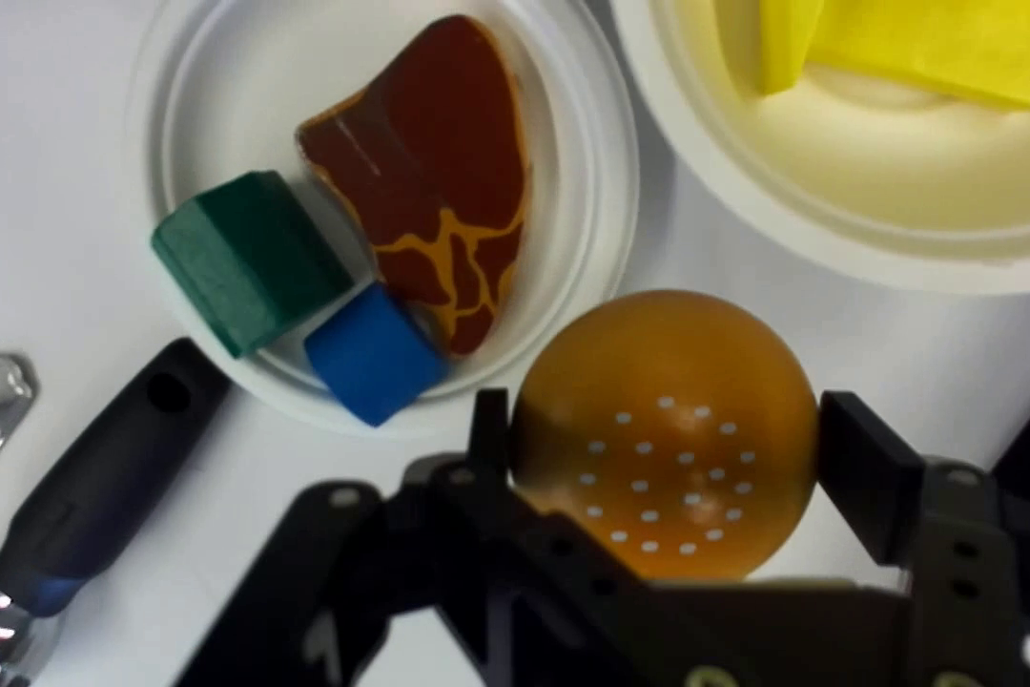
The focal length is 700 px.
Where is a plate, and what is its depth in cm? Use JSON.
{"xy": [607, 182], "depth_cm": 19.0}
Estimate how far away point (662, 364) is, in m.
0.15
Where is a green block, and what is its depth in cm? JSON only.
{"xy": [252, 257], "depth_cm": 18.4}
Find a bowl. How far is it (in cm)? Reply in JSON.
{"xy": [870, 254], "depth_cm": 17.2}
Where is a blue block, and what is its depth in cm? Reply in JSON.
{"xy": [375, 352], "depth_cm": 19.9}
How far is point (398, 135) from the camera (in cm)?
19.0
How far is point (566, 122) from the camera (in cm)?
19.1
